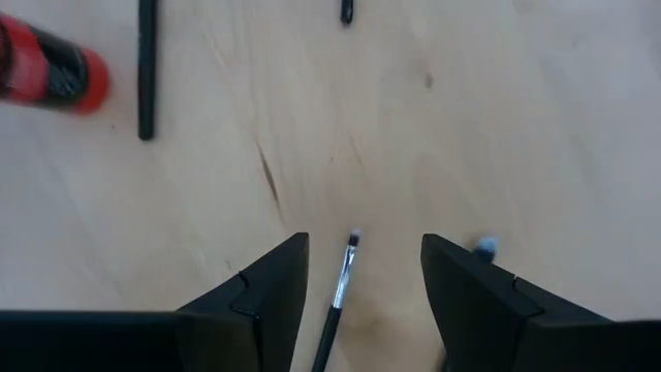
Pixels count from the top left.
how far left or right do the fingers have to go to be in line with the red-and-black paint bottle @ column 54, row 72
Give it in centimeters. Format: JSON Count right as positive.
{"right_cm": -12.4}
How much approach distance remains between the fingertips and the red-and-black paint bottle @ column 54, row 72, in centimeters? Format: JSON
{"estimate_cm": 4.6}
